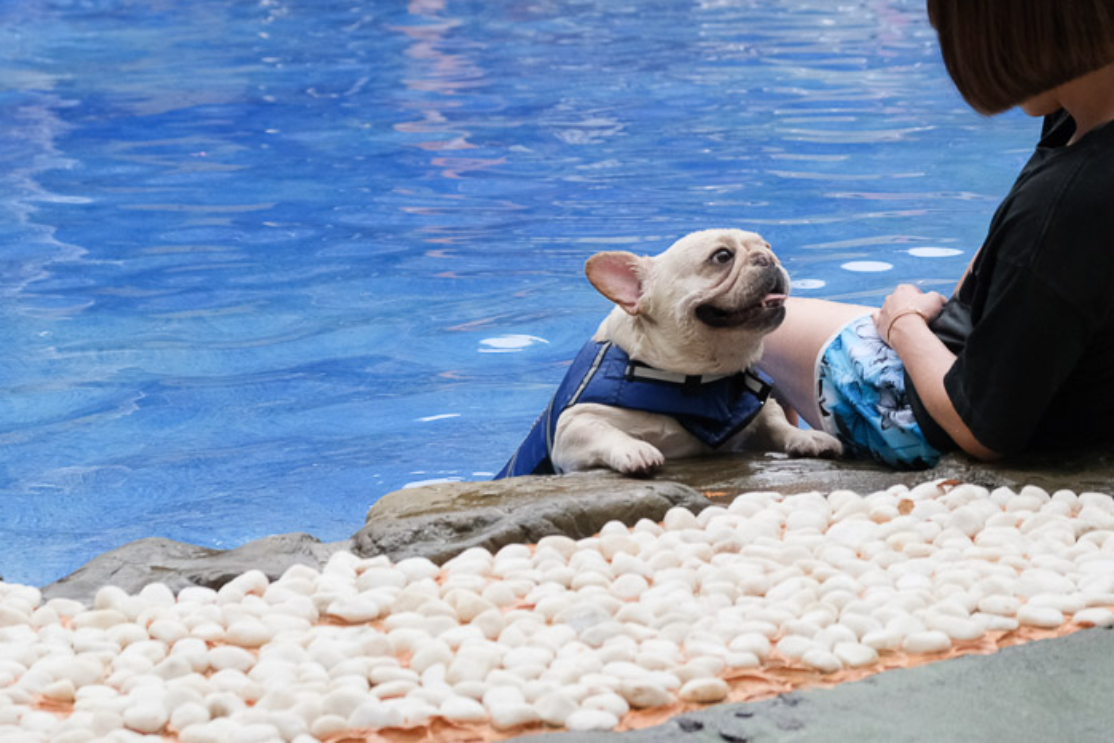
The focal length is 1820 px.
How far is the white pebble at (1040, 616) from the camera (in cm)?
269.1
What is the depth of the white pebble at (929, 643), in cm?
261.7
